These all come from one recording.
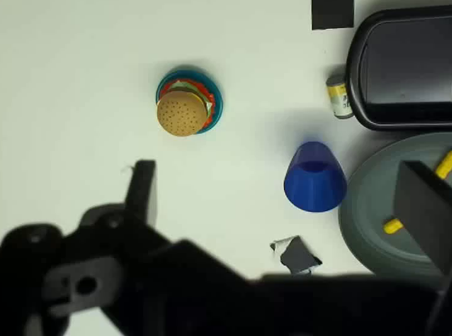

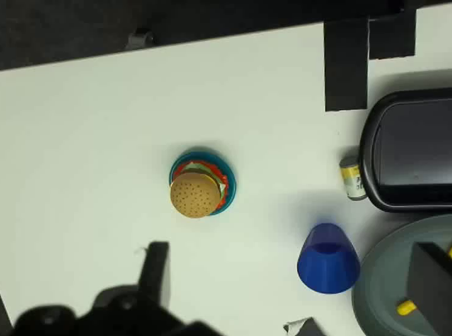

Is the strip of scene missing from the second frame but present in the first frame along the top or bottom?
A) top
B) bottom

B

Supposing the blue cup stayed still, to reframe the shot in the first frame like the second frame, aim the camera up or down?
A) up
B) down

A

